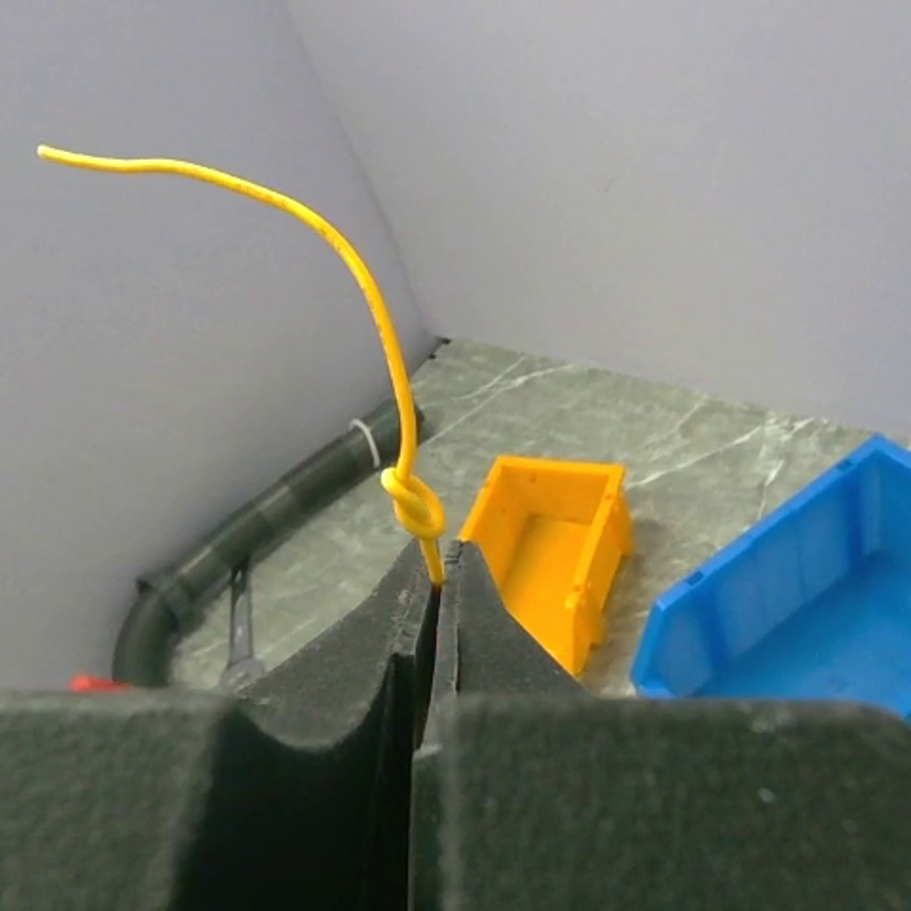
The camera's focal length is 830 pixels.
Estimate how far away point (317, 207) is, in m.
0.891
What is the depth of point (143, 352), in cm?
77.7
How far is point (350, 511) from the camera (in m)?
0.867
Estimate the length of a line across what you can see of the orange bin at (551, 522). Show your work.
Actual span ≈ 13.0 cm
Opposite edges: (464, 527), (614, 576)
Apparent span = √((614 - 464)² + (576 - 527)²) = 158 px
